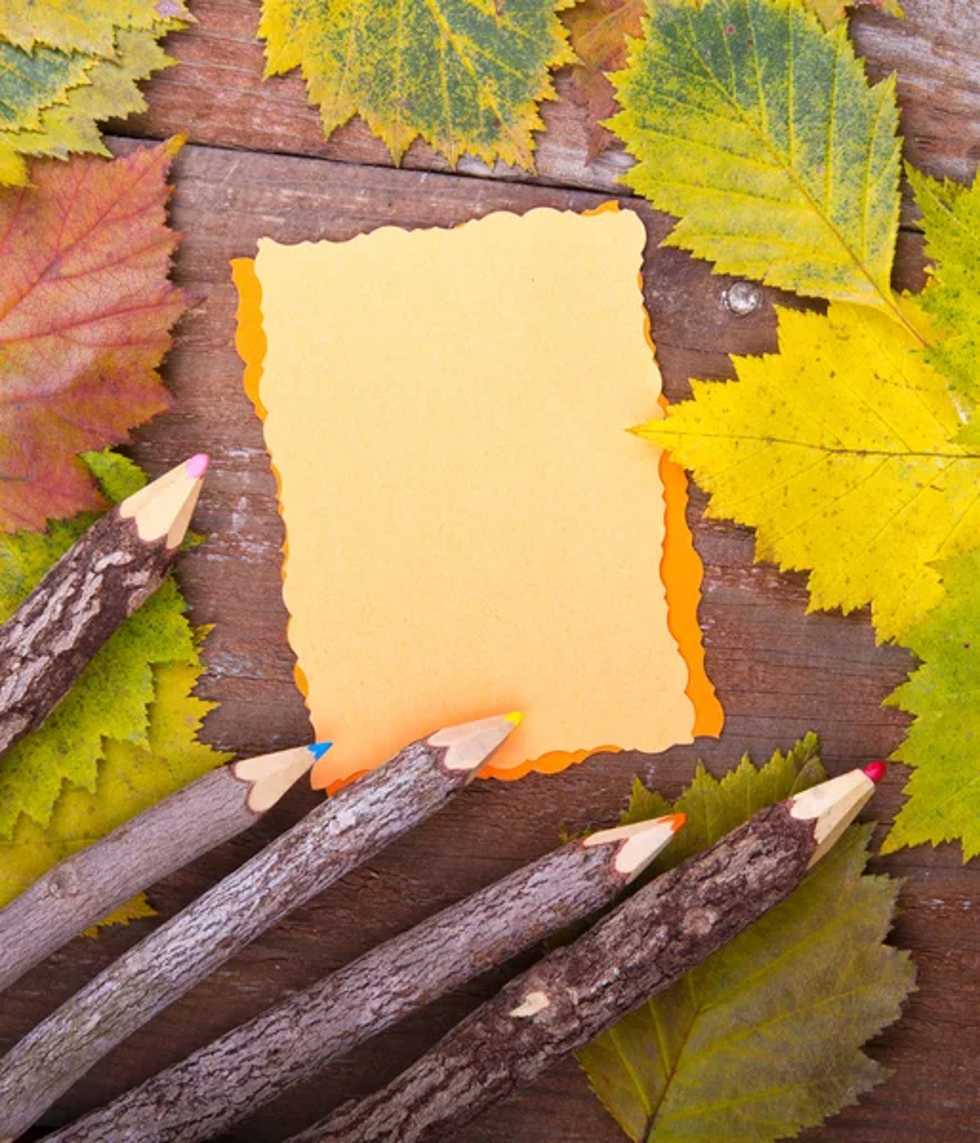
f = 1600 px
Question: How far does the orange paper note at pixel [475, 490] extend at its longest?
Answer: ~14.0 centimeters

Question: the orange paper note at pixel [475, 490], width
Answer: ~9.4 centimeters

Question: For this image, determine the depth of the orange paper note at pixel [475, 490].
Answer: ~40.4 centimeters

